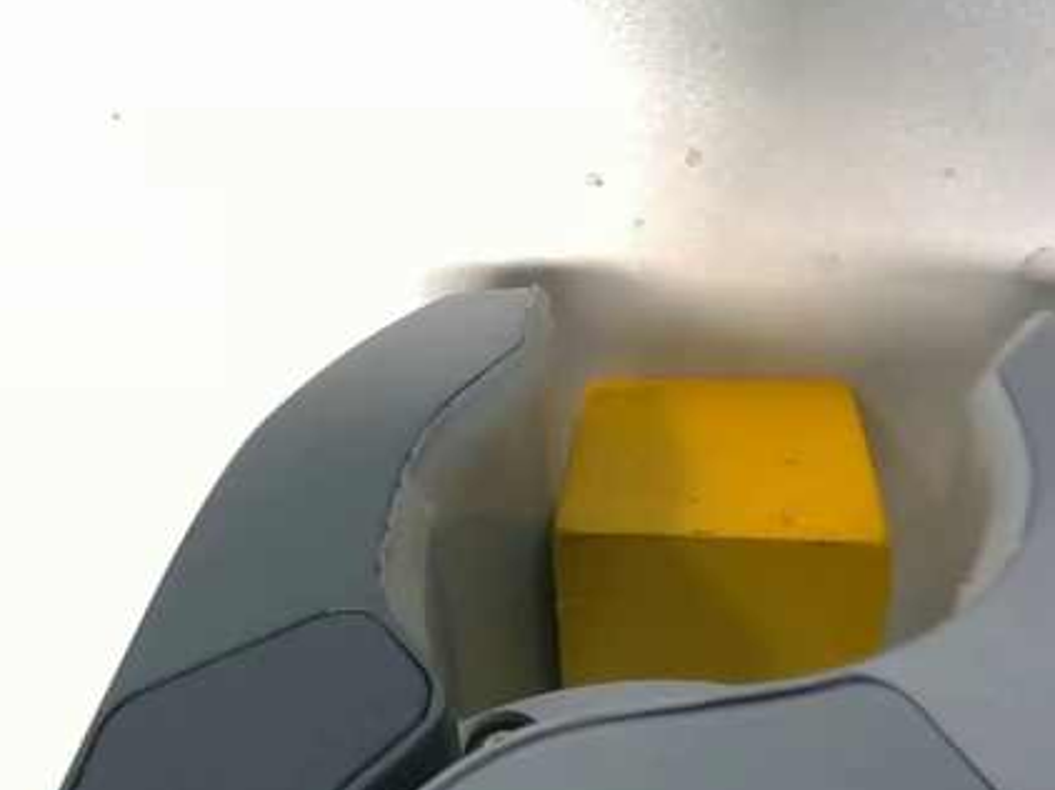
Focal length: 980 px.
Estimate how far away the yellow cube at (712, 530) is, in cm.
11.6
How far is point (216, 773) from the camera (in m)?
0.065
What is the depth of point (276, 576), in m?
0.080
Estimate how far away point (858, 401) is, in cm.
14.8
